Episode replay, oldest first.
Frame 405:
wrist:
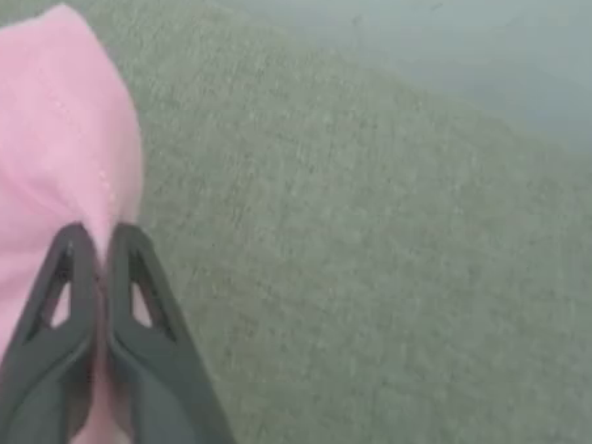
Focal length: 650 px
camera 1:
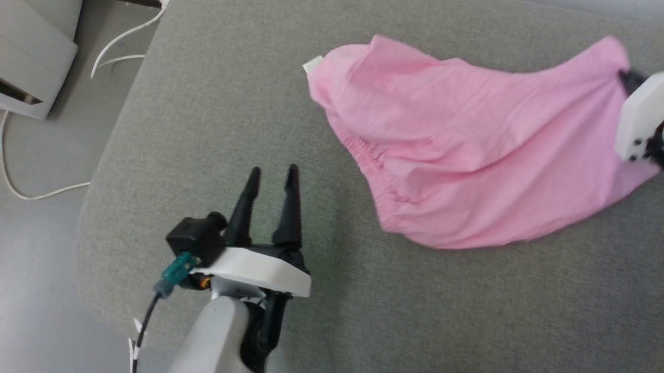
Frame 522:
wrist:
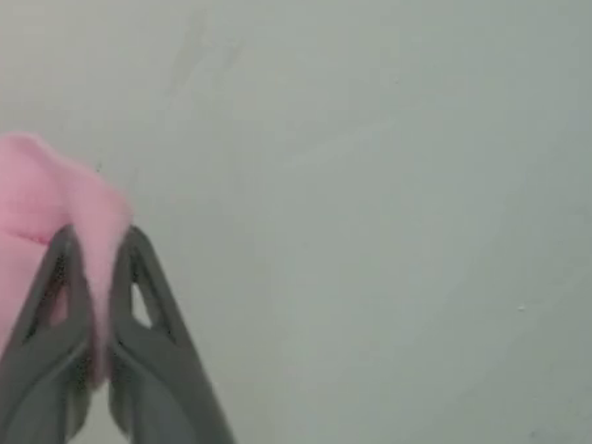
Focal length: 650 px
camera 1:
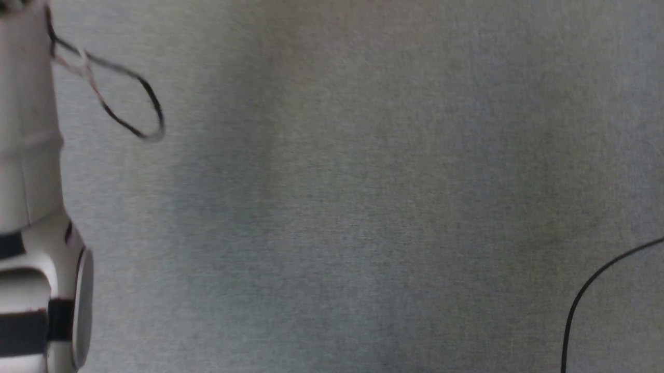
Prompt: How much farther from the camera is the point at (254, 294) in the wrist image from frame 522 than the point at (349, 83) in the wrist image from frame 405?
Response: 9.9 cm

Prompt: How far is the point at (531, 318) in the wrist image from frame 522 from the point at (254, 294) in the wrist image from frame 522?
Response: around 12.5 cm

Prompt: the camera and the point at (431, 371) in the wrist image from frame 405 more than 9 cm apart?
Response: yep

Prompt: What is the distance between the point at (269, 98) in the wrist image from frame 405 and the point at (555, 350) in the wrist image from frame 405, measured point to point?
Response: around 10.3 cm

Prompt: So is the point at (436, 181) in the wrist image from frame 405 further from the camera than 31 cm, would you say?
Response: nope

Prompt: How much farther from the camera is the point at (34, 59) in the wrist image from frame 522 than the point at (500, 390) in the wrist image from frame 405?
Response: 7.0 cm

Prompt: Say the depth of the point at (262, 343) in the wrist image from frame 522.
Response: around 33.6 cm

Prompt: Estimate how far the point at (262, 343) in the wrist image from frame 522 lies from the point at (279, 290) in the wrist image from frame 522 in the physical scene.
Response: around 3.5 cm

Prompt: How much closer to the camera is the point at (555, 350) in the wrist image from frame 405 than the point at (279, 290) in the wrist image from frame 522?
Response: 13.0 cm

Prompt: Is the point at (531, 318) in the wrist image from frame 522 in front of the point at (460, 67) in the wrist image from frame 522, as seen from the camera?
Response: nope

